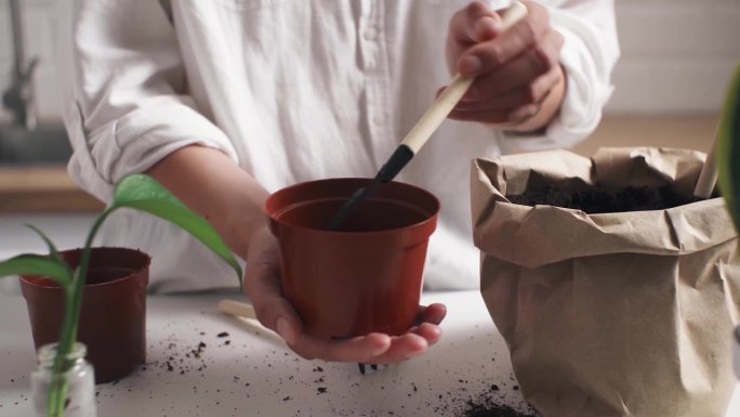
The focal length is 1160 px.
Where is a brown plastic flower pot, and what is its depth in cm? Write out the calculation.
Location: (354, 255)
Edges: (272, 194), (417, 304)
Span in the image = √((417 - 272)² + (304 - 194)²) = 182 px
Real span ≈ 12.3 cm
Depth = focal length × real span / span in the image = 1160 × 12.3 / 182 = 78.4 cm
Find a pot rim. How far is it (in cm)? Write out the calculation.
Location: (357, 233)
Edges: (262, 209), (437, 211)
Span in the image = √((437 - 262)² + (211 - 209)²) = 175 px
Real span ≈ 11.7 cm
Depth = focal length × real span / span in the image = 1160 × 11.7 / 175 = 77.6 cm
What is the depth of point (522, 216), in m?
0.791
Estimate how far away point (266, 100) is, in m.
1.144
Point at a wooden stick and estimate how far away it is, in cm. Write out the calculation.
Location: (708, 172)
Edges: (702, 197), (718, 127)
Span in the image = √((718 - 702)² + (197 - 127)²) = 72 px
Real span ≈ 5.1 cm
Depth = focal length × real span / span in the image = 1160 × 5.1 / 72 = 82.2 cm
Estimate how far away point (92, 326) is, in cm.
86.3
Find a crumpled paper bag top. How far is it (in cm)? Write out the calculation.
Location: (582, 227)
Edges: (472, 208), (723, 206)
Span in the image = √((723 - 472)² + (208 - 206)²) = 251 px
Real span ≈ 17.3 cm
Depth = focal length × real span / span in the image = 1160 × 17.3 / 251 = 80.0 cm
